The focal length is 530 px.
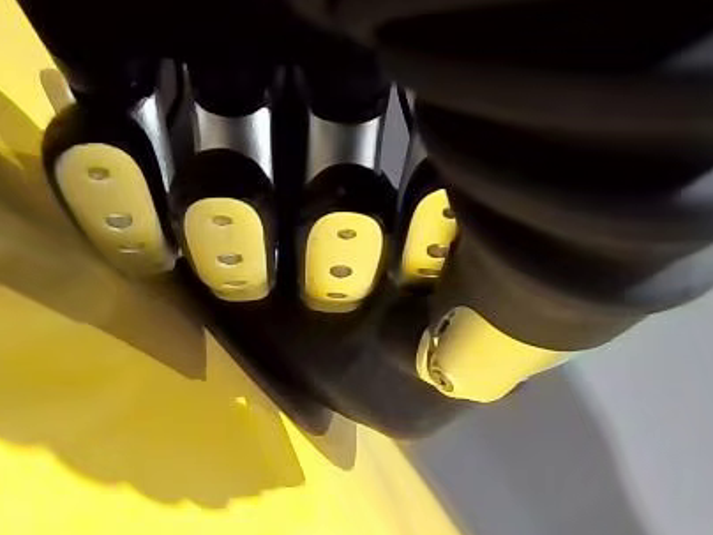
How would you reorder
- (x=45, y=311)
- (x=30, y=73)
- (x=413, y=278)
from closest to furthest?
(x=45, y=311)
(x=413, y=278)
(x=30, y=73)

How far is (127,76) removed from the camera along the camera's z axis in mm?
90

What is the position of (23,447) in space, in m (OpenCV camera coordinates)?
(-0.041, 0.022, 0.064)

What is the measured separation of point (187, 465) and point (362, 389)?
0.055 meters

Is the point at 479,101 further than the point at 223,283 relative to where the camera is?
No

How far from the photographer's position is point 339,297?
4.65 inches

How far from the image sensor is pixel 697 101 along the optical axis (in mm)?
50

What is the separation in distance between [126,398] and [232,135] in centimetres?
5.3

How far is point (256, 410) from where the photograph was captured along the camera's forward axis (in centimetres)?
12.7

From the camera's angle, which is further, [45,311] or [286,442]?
[286,442]

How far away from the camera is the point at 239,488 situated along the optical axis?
0.100 m

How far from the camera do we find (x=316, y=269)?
11.1cm

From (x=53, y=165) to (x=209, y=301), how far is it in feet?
0.172

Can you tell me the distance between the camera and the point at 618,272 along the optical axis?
68mm

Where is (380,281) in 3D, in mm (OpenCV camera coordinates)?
(5, 3, 116)

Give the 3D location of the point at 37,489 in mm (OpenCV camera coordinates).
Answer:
(-38, 26, 61)

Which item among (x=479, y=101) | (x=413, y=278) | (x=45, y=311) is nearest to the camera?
(x=479, y=101)

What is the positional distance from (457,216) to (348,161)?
1.27 inches

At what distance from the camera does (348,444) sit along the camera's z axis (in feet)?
0.578

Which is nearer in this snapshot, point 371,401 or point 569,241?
point 569,241

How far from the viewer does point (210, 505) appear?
0.089m

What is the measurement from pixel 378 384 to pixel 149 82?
83 mm
